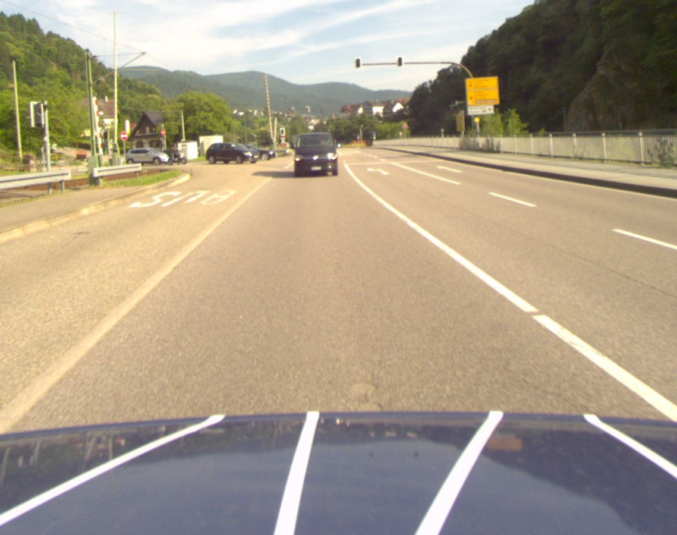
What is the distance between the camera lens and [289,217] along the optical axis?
12.0 m

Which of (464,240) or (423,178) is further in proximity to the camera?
(423,178)

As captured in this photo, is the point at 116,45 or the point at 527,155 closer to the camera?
the point at 527,155

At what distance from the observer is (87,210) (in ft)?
42.0

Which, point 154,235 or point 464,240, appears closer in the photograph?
point 464,240

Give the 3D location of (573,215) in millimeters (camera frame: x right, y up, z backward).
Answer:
(4855, 1124, -11492)

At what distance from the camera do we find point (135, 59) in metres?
30.3

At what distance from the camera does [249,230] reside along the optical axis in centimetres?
1045

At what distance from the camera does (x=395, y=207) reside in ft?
43.7

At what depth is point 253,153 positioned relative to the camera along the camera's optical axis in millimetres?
38957

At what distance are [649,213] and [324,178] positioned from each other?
14580 millimetres

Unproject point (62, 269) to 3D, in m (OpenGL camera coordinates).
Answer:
(-3.85, -0.02, -7.56)

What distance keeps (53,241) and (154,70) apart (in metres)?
24.3

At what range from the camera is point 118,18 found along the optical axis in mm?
36457

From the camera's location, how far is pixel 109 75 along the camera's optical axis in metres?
30.6

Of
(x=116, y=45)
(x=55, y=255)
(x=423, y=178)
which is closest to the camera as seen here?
(x=55, y=255)

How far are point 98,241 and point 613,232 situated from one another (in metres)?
8.90

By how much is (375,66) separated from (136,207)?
2710 centimetres

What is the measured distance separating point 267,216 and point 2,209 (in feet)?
23.9

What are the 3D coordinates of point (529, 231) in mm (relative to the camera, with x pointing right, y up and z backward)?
(3299, 661, -9660)

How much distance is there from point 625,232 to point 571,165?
46.8 feet

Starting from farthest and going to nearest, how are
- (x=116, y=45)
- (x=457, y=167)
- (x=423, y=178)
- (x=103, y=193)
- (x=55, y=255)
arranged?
(x=116, y=45) → (x=457, y=167) → (x=423, y=178) → (x=103, y=193) → (x=55, y=255)

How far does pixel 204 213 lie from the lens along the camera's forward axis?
1295 centimetres
